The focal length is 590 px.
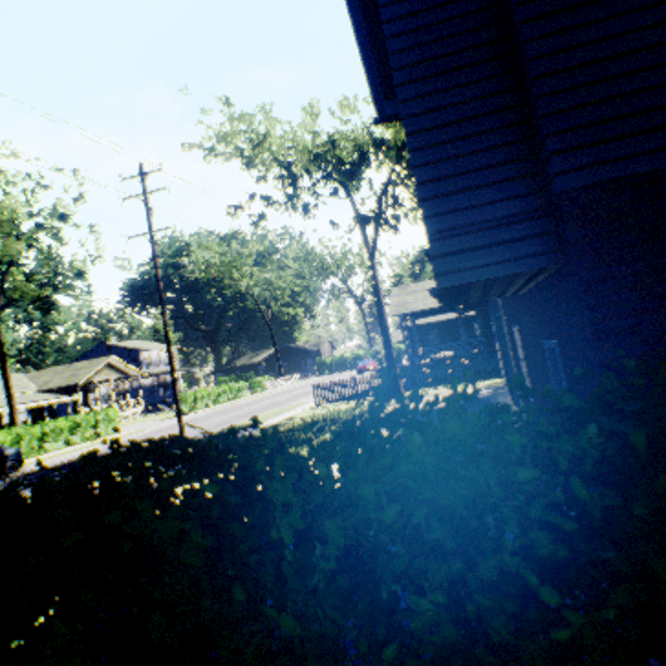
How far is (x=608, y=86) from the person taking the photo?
4656 millimetres

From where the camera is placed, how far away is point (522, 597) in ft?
5.21

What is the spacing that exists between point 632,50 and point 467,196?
1.74m

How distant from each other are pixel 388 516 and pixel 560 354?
5.43 meters

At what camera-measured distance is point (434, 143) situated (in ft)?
18.1

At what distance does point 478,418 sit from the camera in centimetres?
210

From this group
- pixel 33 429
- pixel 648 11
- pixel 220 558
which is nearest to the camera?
pixel 220 558

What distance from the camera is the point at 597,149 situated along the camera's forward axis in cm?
468

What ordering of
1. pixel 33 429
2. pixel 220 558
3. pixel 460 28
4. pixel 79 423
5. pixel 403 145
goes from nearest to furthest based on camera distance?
1. pixel 220 558
2. pixel 460 28
3. pixel 403 145
4. pixel 33 429
5. pixel 79 423

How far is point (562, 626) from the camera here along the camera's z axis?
4.89ft

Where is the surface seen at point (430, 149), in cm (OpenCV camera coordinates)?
(94, -176, 551)

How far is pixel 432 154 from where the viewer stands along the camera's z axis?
5505 mm

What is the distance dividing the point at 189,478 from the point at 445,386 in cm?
2870

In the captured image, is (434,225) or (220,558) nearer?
(220,558)

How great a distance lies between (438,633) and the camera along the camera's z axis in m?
1.67

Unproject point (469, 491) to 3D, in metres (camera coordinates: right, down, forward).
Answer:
(0.38, 0.44, 1.66)

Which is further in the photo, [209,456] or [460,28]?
[460,28]

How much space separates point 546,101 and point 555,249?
1.29 meters

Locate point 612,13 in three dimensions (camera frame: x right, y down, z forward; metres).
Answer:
(2.29, -2.61, 4.65)

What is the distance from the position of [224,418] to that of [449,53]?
114ft

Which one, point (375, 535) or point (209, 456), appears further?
point (209, 456)

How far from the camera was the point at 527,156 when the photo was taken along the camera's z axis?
5312 millimetres

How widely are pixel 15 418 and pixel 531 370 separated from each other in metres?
36.3
